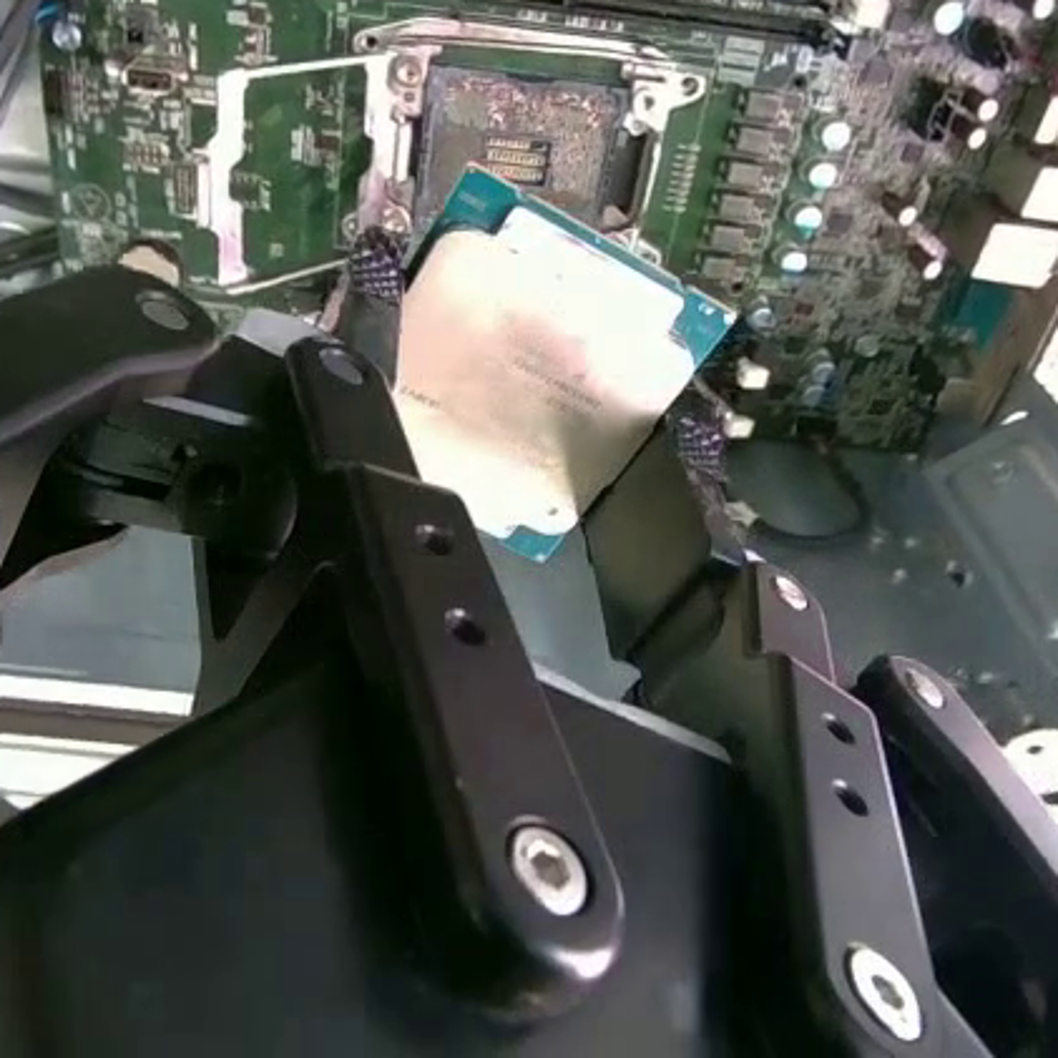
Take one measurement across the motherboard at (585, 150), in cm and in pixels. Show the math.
True span: about 29.6 cm
Edge pixels: (54, 150), (1054, 150)
Span in the image = 1054 - 54 = 1000 px
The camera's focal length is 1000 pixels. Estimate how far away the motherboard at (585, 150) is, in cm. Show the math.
Depth = focal length * true span / span in the image = 1000 * 29.6 / 1000 = 29.6 cm
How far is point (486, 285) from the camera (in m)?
0.14
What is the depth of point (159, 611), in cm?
25.5
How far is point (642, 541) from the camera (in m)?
0.14
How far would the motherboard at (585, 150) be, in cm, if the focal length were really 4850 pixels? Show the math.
Depth = focal length * true span / span in the image = 4850 * 29.6 / 1000 = 143.6 cm
